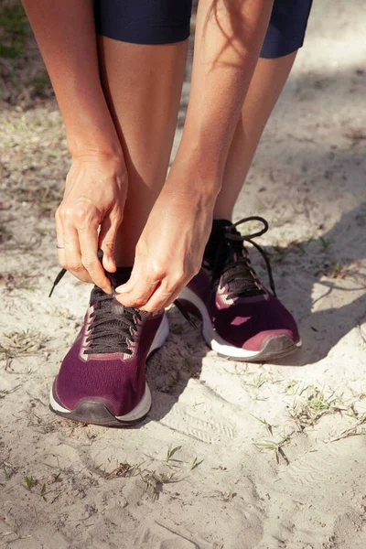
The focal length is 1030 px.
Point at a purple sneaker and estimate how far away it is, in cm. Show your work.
Location: (108, 361)
Endpoints: (88, 422), (130, 270)
Size in pixels = sqrt((130 - 88)**2 + (422 - 270)**2) = 158 px
Actual size ~ 16.6 cm
Depth = focal length * actual size / size in pixels = 1030 * 16.6 / 158 = 108.2 cm
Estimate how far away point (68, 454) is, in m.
1.040
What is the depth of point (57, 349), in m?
1.180
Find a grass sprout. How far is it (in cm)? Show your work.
Location: (274, 447)
Endpoints: (254, 443), (284, 452)
Size in pixels = sqrt((284 - 254)**2 + (452 - 443)**2) = 31 px
Actual size ~ 3.1 cm
Depth = focal length * actual size / size in pixels = 1030 * 3.1 / 31 = 103.0 cm
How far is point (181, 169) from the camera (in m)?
0.994
